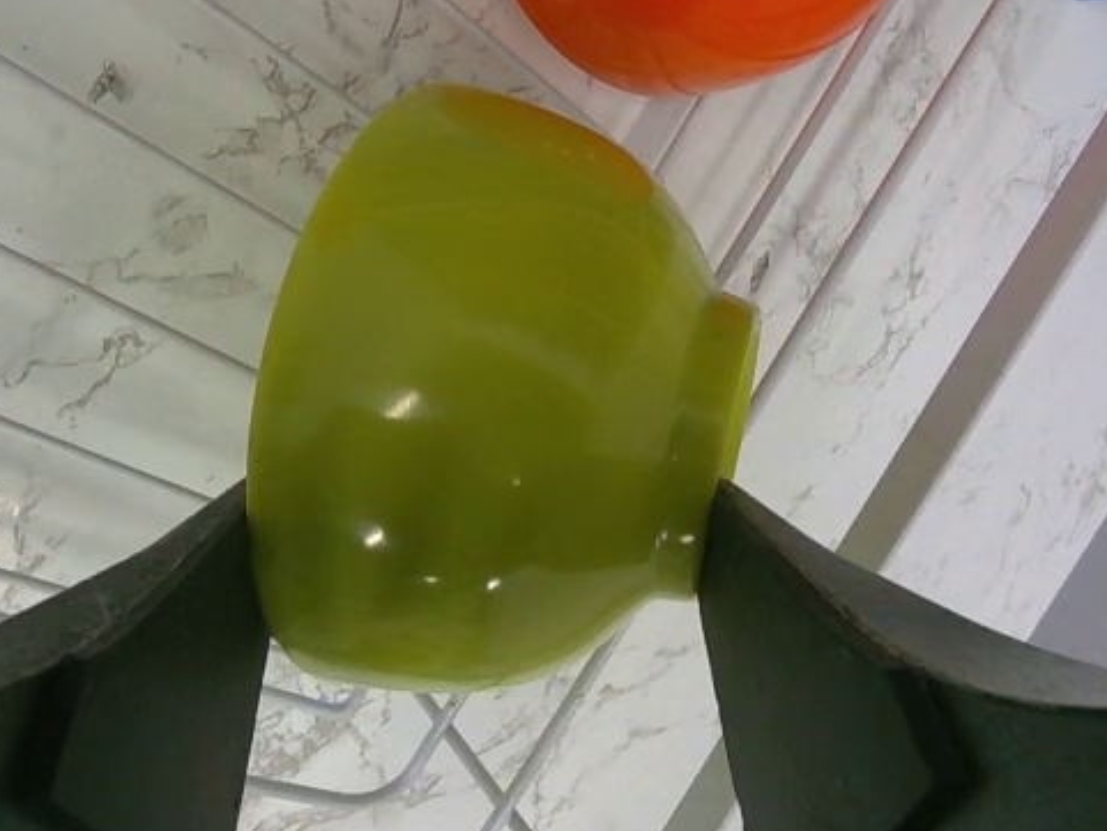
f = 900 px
**Question:** How wide is the lime green bowl at [505, 385], for grasping purposes?
**Answer:** The lime green bowl at [505, 385]: about 7.0 centimetres.

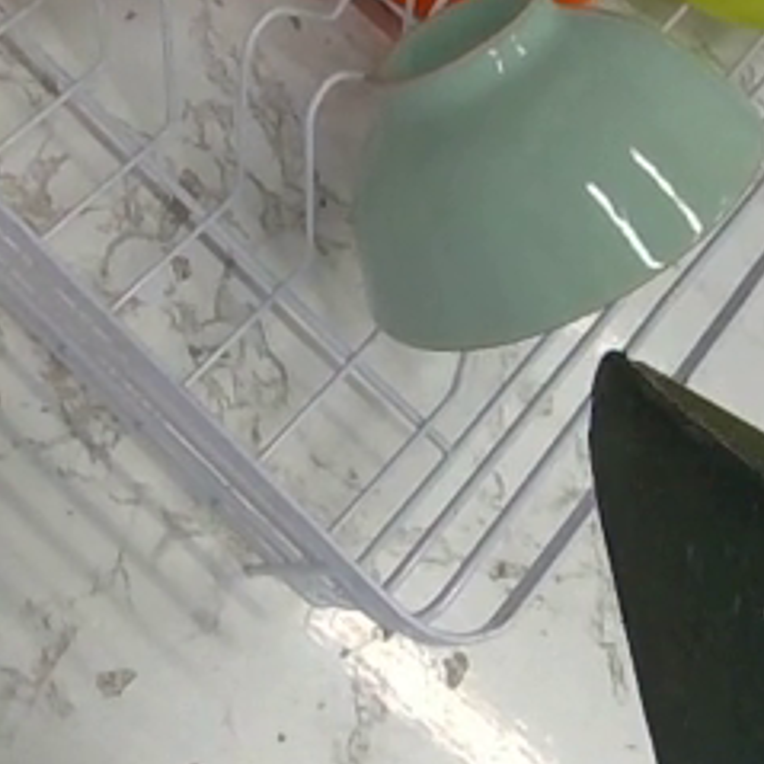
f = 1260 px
**Question:** How wide is the pale mint bowl at [551, 151], for grasping purposes?
**Answer:** The pale mint bowl at [551, 151]: about 10.2 centimetres.

